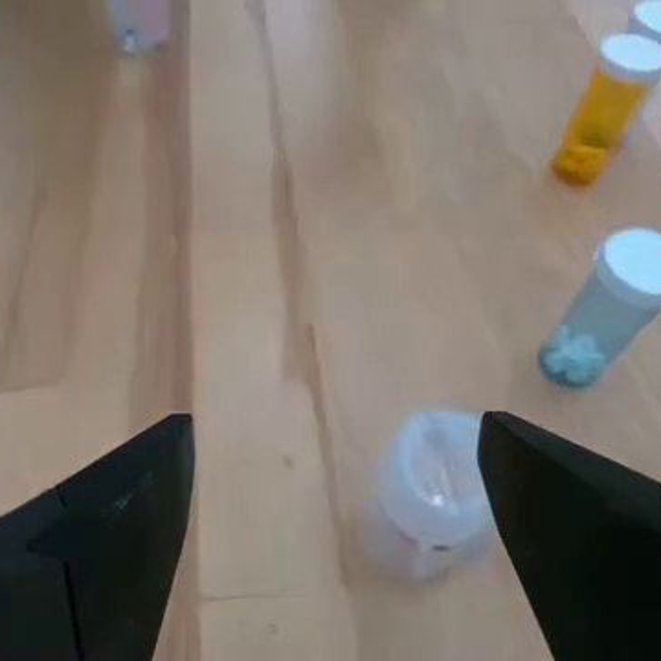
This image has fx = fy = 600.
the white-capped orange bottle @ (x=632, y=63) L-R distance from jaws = 12.9 cm to the right
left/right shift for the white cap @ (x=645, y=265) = 9.8 cm to the right
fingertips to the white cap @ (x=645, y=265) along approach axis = 7.6 cm
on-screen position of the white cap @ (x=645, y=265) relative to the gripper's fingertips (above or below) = above
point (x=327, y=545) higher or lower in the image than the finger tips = lower
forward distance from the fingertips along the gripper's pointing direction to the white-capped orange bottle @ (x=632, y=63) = 16.0 cm
